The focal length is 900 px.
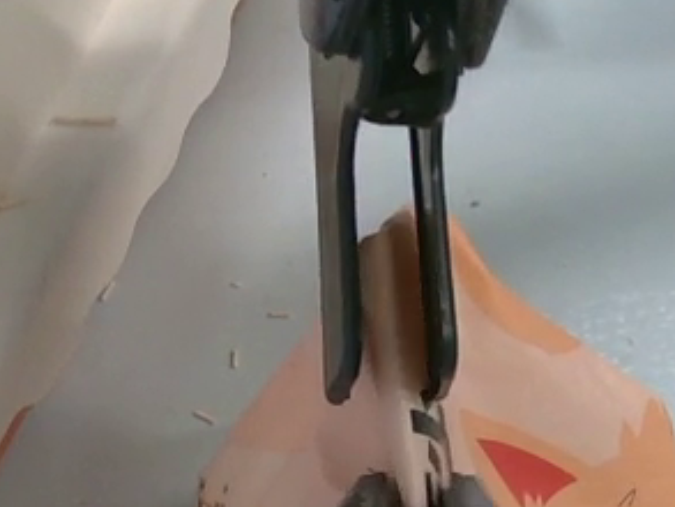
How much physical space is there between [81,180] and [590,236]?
0.189 metres

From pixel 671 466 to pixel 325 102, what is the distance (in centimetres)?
12.1

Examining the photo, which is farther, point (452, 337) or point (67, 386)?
point (67, 386)

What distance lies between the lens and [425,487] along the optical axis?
0.427 ft

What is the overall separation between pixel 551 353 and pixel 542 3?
0.223 metres

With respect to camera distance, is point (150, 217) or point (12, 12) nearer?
point (12, 12)

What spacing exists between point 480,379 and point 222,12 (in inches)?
5.16

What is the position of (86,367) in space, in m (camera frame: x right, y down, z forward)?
(-0.087, 0.040, 0.321)

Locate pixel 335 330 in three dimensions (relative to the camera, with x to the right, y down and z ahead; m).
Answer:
(0.000, 0.012, 0.139)

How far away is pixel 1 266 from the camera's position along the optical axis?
215 millimetres

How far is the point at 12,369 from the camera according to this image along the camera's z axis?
0.211m

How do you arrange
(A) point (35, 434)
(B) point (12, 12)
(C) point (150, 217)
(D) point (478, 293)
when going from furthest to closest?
(C) point (150, 217) → (A) point (35, 434) → (B) point (12, 12) → (D) point (478, 293)

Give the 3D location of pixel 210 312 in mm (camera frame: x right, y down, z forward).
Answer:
(-45, 22, 327)

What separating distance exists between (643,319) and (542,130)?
0.083 metres

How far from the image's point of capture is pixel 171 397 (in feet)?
1.036

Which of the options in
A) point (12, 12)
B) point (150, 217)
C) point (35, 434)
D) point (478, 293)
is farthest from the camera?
point (150, 217)

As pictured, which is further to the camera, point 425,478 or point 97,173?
point 97,173

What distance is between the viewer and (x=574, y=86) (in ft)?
1.164

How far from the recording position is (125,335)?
12.80 inches

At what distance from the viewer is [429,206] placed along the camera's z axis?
5.50 inches

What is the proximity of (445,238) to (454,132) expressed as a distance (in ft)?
0.708

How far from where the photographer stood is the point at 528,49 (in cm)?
36.2

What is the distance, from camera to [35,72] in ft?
0.741
